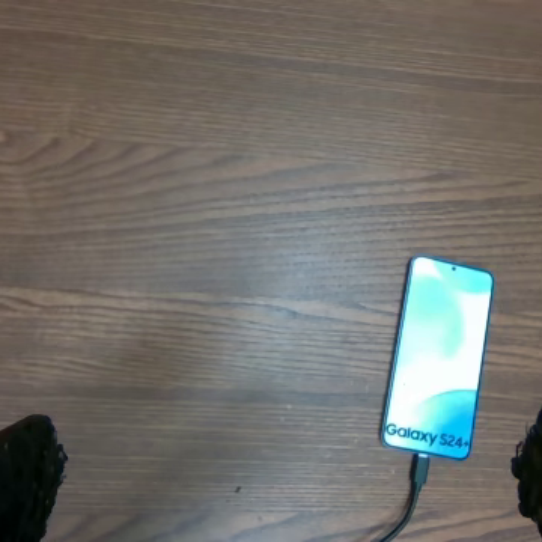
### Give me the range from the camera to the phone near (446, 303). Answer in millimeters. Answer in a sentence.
From the lens, the phone near (446, 303) is about 409 millimeters away.

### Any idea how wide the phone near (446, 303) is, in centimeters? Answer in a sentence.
The real width of the phone near (446, 303) is roughly 7.4 centimeters.

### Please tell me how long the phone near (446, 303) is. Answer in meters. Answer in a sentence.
The overall length of the phone near (446, 303) works out to 0.157 meters.

